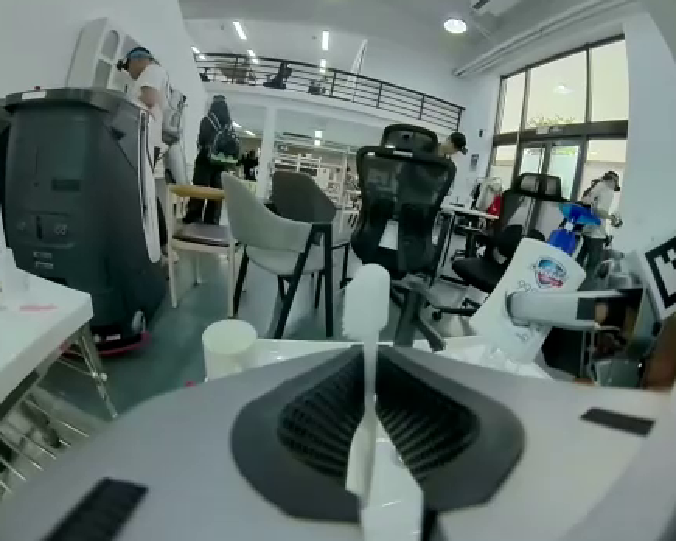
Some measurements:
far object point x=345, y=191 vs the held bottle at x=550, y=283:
point x=345, y=191
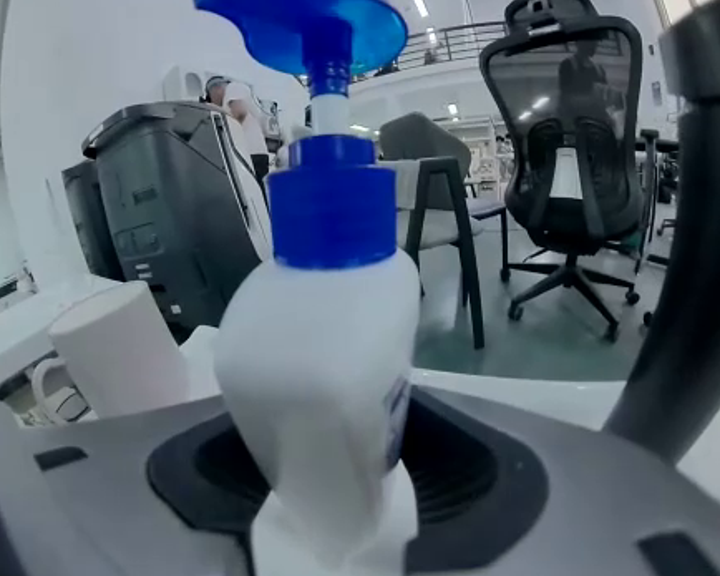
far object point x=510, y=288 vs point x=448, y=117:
point x=448, y=117
